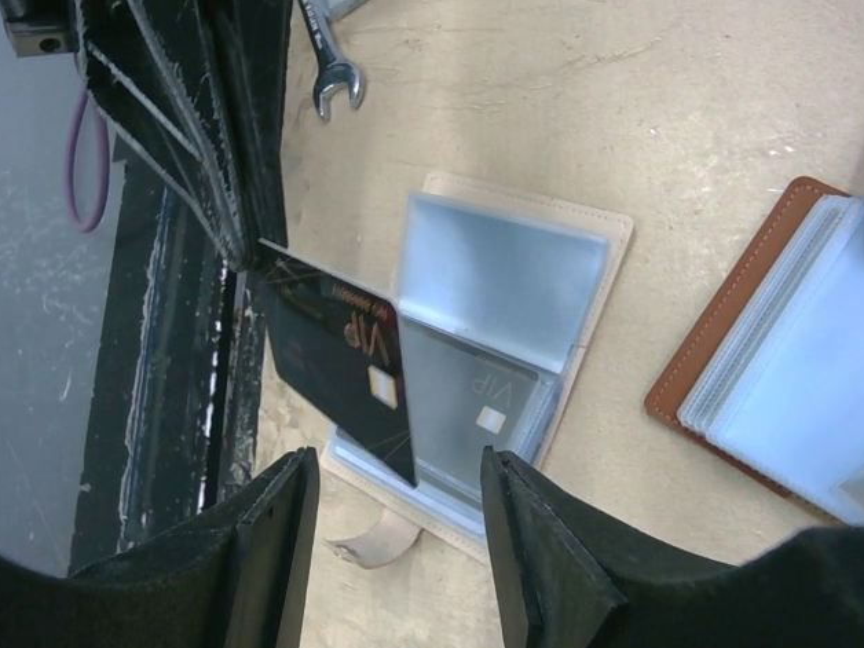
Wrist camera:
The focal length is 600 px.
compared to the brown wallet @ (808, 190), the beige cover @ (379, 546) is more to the left in this shot.
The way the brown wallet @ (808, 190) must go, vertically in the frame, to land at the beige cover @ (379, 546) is down.
